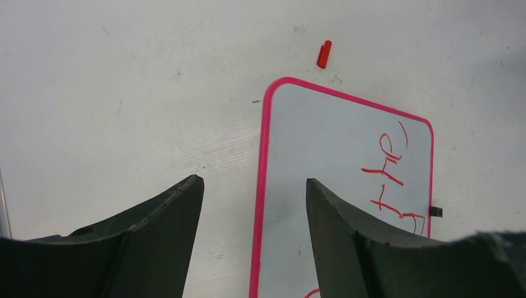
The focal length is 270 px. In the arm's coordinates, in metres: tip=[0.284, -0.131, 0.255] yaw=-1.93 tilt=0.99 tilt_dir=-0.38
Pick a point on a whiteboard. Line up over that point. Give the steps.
Whiteboard: pixel (340, 139)
Going straight down, the gripper lands at: (253, 181)
Error right in the picture ≈ 0.085 m
Error up in the picture ≈ 0.041 m
Picture right, in the arm's axes = (cos(yaw), sin(yaw)) = (cos(-1.93), sin(-1.93)) = (-0.352, -0.936)
Picture up, in the arm's axes = (-sin(yaw), cos(yaw)) = (0.936, -0.352)
Move = error right · picture right + error up · picture up = 0.085 · (-0.352, -0.936) + 0.041 · (0.936, -0.352) = (0.008, -0.094) m
Target = tip + move = (0.284, -0.131) + (0.008, -0.094) = (0.292, -0.225) m
Length of the move = √(0.008² + (-0.094)²) = 0.094 m
Already lined up (within 0.02 m)? 0.094 ≥ 0.02, so no
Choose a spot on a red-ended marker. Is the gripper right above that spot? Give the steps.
Red-ended marker: pixel (325, 48)
Going straight down, the gripper lands at: (253, 181)
Error right in the picture ≈ 0.105 m
Error up in the picture ≈ 0.199 m
Picture right, in the arm's axes = (cos(yaw), sin(yaw)) = (cos(-1.93), sin(-1.93)) = (-0.352, -0.936)
Picture up, in the arm's axes = (-sin(yaw), cos(yaw)) = (0.936, -0.352)
Move = error right · picture right + error up · picture up = 0.105 · (-0.352, -0.936) + 0.199 · (0.936, -0.352) = (0.149, -0.168) m
Target = tip + move = (0.284, -0.131) + (0.149, -0.168) = (0.433, -0.299) m
Length of the move = √(0.149² + (-0.168)²) = 0.225 m
Lined up (within 0.02 m)? 0.225 ≥ 0.02, so no
